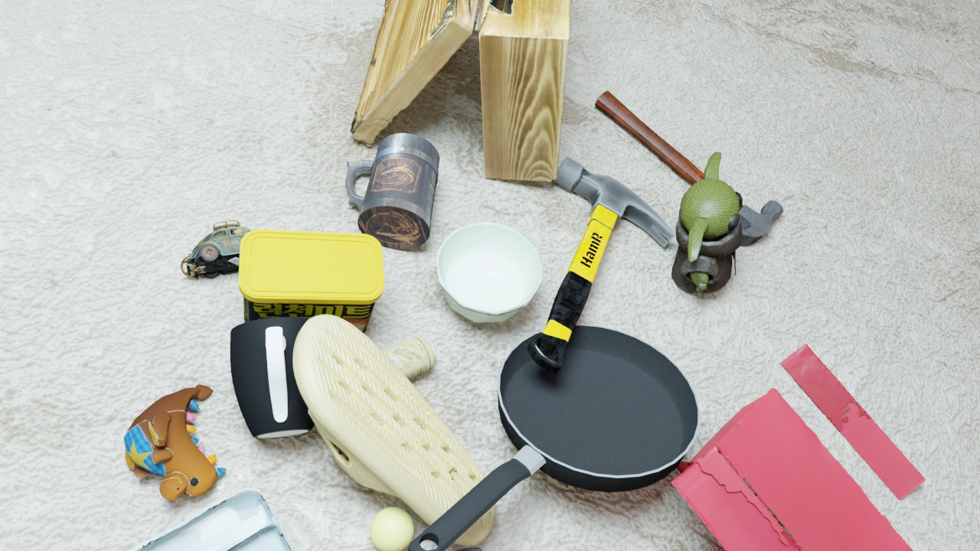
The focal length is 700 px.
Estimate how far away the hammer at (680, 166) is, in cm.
98.5
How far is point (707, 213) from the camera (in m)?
0.82
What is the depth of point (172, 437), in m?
0.60
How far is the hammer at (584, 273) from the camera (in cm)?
81.9
